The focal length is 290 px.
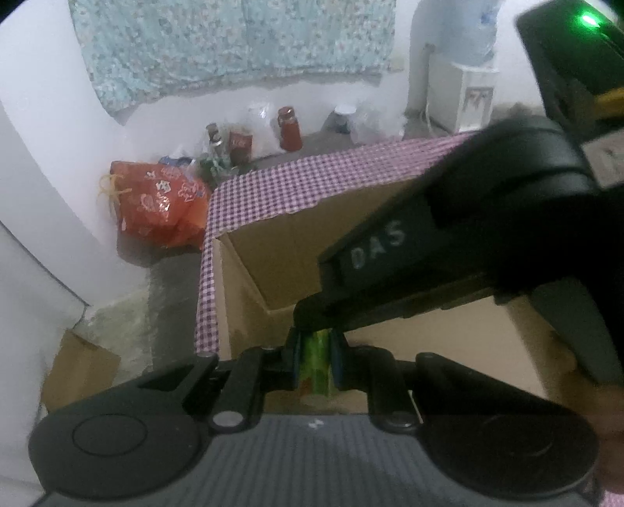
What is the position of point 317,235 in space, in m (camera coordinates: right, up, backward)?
(0.003, 0.023, -0.211)

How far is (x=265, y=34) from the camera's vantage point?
81.8 centimetres

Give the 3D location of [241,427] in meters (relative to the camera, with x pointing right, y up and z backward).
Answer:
(-0.016, -0.037, -0.058)

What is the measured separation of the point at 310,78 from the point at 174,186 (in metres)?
0.723

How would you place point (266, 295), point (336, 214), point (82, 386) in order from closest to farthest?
point (336, 214) < point (266, 295) < point (82, 386)

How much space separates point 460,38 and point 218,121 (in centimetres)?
111.5

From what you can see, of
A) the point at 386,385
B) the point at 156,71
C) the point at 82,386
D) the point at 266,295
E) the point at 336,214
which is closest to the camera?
the point at 386,385

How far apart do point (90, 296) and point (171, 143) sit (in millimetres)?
752

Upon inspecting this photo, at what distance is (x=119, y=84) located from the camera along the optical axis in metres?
0.763

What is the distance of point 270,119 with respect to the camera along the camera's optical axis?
1141 mm

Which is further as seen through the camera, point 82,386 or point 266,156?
point 266,156

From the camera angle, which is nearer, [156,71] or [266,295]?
[266,295]

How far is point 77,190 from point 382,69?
1.308 meters

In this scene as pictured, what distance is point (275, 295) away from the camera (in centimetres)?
25.8

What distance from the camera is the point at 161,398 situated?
63 millimetres

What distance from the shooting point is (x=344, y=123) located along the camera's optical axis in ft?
4.002

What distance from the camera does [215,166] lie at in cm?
112.4

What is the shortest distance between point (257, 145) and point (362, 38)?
673mm

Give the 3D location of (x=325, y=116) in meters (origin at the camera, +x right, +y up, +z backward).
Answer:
(0.058, 0.699, -1.218)

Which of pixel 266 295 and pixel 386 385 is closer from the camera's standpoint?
pixel 386 385

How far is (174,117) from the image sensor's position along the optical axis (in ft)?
3.262

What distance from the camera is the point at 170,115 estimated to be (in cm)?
98.1

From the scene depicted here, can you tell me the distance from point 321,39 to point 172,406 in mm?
1254
